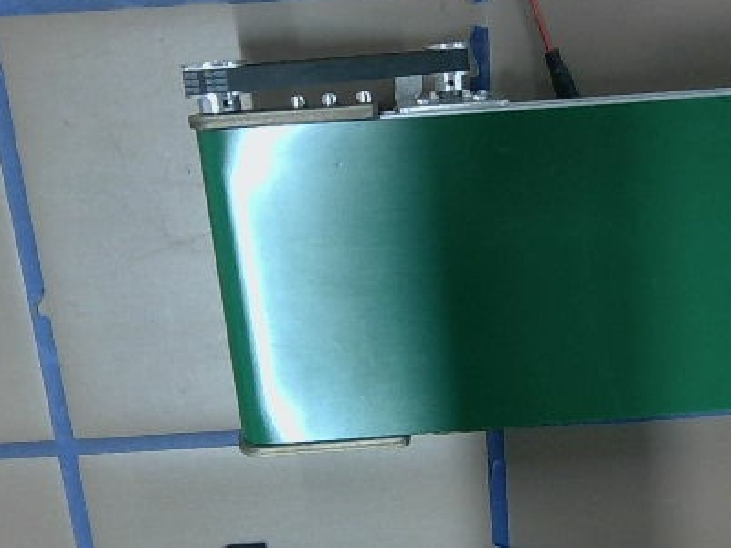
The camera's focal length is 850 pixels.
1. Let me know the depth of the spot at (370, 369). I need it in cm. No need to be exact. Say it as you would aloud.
Thirty-nine centimetres.
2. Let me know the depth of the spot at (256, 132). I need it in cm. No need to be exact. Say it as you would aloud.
Thirty-six centimetres.
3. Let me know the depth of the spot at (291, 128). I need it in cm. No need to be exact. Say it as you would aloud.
Thirty-six centimetres.
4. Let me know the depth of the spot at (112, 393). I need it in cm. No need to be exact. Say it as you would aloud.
Forty-eight centimetres.
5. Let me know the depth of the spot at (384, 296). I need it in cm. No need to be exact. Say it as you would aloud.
Thirty-eight centimetres.
